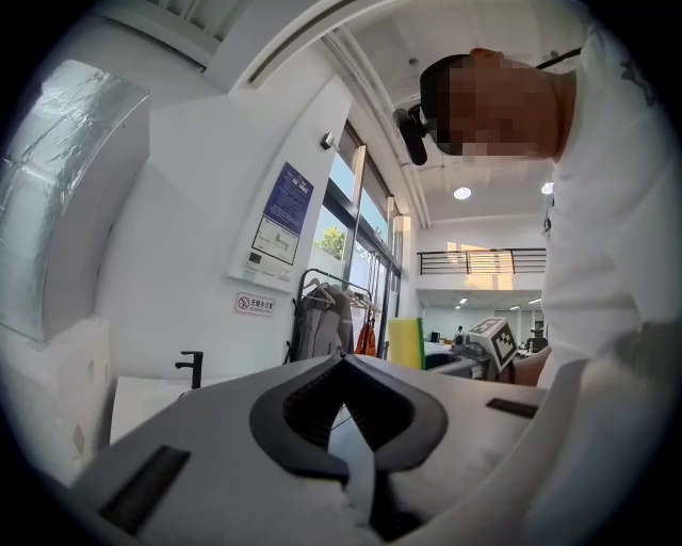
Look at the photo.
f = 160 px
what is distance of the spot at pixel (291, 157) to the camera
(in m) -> Approx. 1.01 meters
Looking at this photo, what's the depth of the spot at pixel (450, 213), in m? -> Approx. 4.47 meters
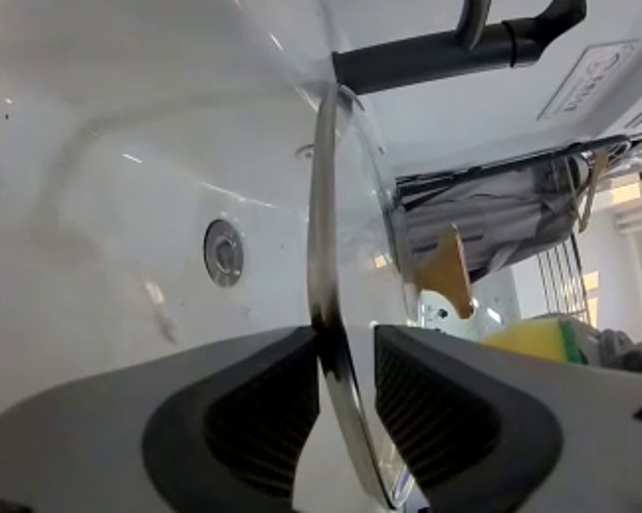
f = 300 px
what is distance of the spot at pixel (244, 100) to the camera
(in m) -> Approx. 0.15 meters
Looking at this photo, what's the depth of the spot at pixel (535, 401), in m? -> Approx. 0.06 meters
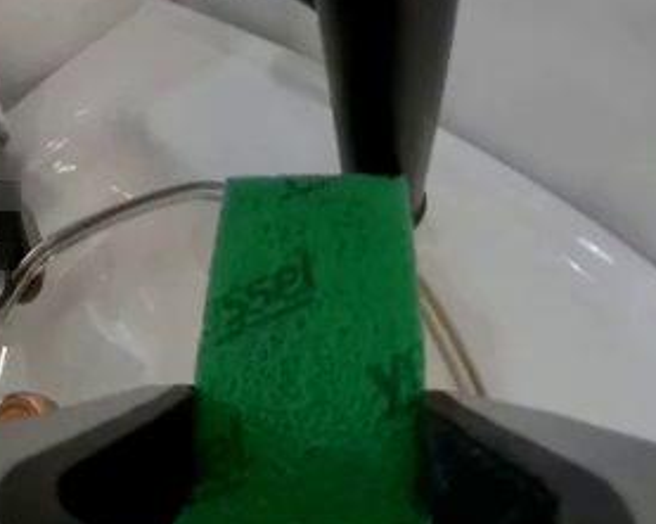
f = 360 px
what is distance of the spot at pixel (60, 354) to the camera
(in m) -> Approx. 0.21 meters
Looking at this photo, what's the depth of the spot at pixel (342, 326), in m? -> Approx. 0.10 meters
